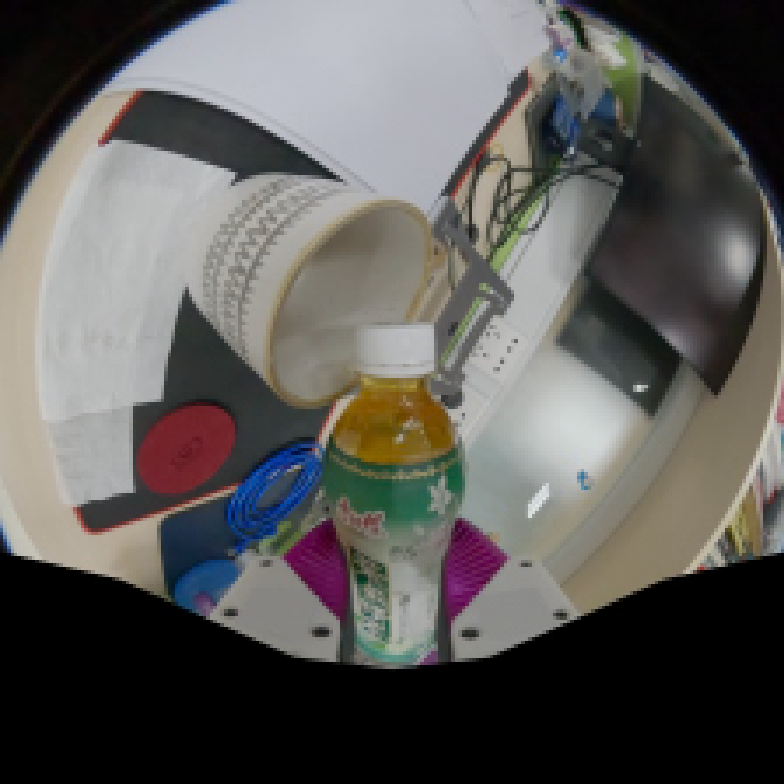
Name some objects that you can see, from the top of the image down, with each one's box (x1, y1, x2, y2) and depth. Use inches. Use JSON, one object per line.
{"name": "black cable", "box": [448, 154, 620, 290], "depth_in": 14.5}
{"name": "white patterned mug", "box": [186, 175, 434, 410], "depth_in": 2.9}
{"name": "gray metal bracket", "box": [430, 196, 514, 396], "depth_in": 13.4}
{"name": "white power strip", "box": [469, 318, 528, 385], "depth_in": 17.8}
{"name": "white power strip", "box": [448, 382, 490, 441], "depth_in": 18.7}
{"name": "red round coaster", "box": [136, 402, 234, 497], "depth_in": 6.9}
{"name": "blue coiled cable", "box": [228, 441, 322, 553], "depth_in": 12.1}

